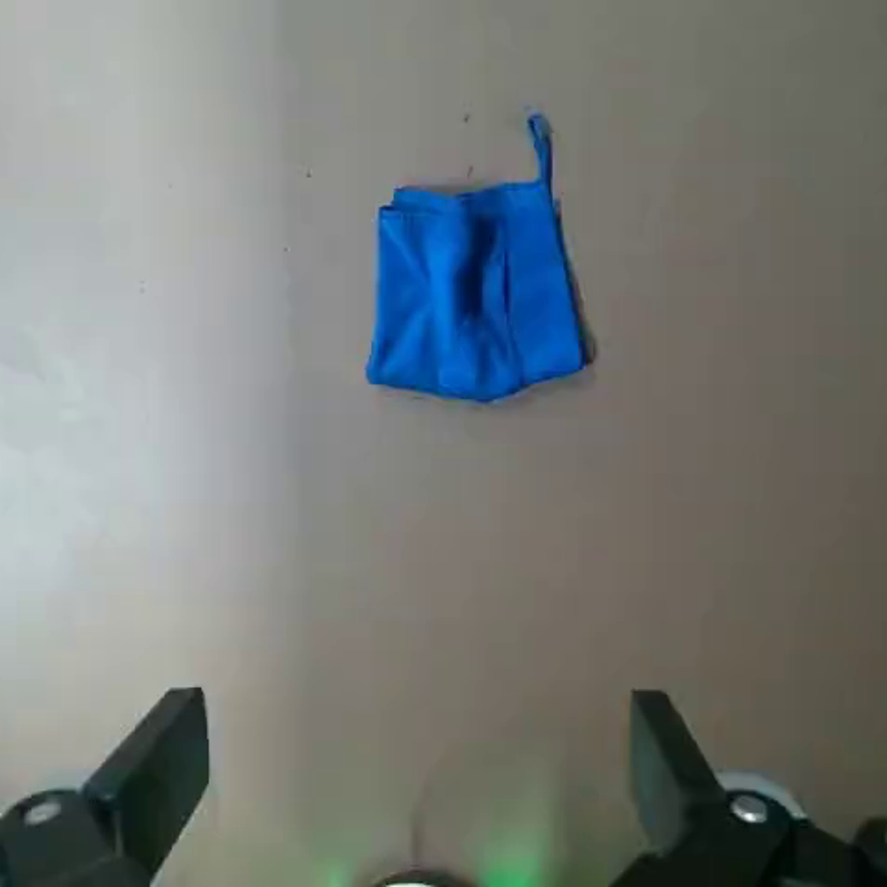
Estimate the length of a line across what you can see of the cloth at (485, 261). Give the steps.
Physical size ≈ 13.6 cm
Endpoints: (379, 278), (562, 250)
Apparent size = √((562 − 379)² + (278 − 250)²) = 185 px
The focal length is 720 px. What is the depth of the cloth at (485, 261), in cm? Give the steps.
Depth = focal length × physical size ÷ apparent size = 720 × 13.6 ÷ 185 = 52.9 cm
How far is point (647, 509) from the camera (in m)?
0.584
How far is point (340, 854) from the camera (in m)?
0.671
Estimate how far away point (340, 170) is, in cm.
51.9
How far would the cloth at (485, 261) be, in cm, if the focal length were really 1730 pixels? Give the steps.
Depth = focal length × physical size ÷ apparent size = 1730 × 13.6 ÷ 185 = 127.2 cm
